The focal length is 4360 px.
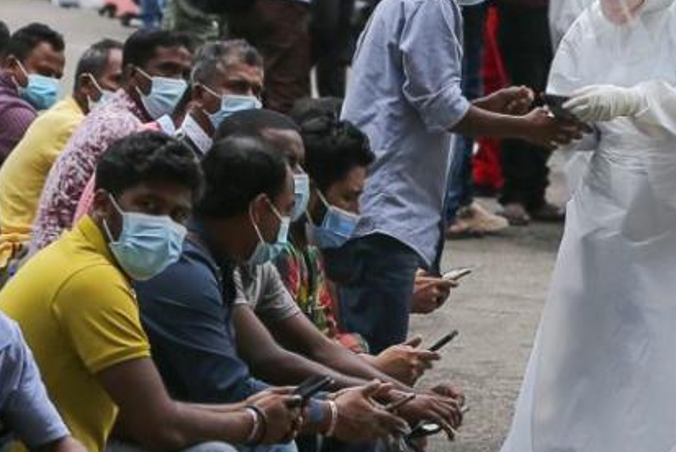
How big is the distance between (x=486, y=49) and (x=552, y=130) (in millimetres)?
8068

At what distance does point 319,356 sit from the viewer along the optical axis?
444 inches

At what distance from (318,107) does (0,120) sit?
298 cm

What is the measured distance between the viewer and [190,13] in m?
18.7

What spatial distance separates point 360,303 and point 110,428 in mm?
2628

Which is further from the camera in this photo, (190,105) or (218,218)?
(190,105)

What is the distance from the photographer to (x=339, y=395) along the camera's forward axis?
10.5 m

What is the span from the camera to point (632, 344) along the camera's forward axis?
40.9ft

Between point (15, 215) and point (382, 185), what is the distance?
1.43 metres

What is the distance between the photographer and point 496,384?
50.8ft

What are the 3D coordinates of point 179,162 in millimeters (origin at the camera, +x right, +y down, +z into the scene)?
(-360, -143, 9885)

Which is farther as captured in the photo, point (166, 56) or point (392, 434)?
point (166, 56)

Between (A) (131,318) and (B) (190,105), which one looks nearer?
(A) (131,318)

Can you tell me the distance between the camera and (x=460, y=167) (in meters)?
19.1

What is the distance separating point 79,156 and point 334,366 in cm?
136

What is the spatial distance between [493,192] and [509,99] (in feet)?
27.8

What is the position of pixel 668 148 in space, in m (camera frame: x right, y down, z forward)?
(0.94, -0.22, 12.33)

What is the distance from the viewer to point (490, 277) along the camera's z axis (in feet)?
59.7

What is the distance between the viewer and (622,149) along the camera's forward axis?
12.4 metres

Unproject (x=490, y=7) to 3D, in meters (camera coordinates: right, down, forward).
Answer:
(0.69, -0.99, 19.73)

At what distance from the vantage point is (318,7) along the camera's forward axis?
19818mm
